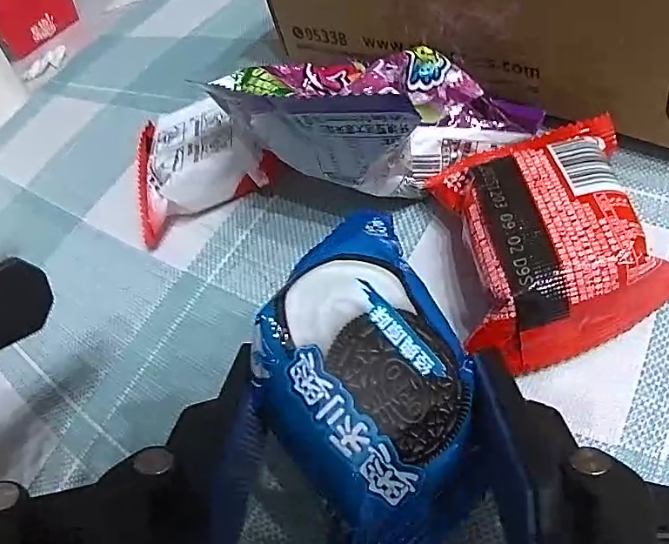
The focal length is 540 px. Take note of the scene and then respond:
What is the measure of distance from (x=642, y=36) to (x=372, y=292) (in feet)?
0.364

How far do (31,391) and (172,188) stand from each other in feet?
0.309

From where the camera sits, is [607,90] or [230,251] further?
[230,251]

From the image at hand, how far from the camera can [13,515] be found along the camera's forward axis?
0.065 metres

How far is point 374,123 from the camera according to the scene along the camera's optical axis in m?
0.127

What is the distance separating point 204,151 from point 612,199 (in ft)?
0.452

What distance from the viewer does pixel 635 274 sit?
0.111 m

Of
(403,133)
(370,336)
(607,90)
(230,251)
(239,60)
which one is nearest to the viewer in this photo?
(370,336)

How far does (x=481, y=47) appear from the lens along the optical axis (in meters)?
0.169

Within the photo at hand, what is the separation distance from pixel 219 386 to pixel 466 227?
0.085 metres

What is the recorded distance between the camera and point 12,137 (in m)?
0.316

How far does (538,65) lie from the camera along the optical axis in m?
0.160

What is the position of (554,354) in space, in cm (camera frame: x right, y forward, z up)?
(5.5, 12.5, -2.1)

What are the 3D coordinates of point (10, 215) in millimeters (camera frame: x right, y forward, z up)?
(-178, 252, 27)

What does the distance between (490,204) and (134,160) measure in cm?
18.1

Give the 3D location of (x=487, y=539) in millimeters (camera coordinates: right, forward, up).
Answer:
(34, 109, -62)

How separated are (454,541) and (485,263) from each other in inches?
2.67

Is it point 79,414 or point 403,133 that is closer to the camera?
point 403,133

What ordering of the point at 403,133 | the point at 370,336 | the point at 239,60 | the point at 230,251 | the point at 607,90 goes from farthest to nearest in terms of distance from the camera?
the point at 239,60 → the point at 230,251 → the point at 607,90 → the point at 403,133 → the point at 370,336

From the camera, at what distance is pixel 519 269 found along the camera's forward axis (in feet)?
0.392

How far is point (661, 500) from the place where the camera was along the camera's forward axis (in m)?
0.068

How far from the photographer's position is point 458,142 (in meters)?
0.161

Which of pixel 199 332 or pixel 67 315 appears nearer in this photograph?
pixel 199 332
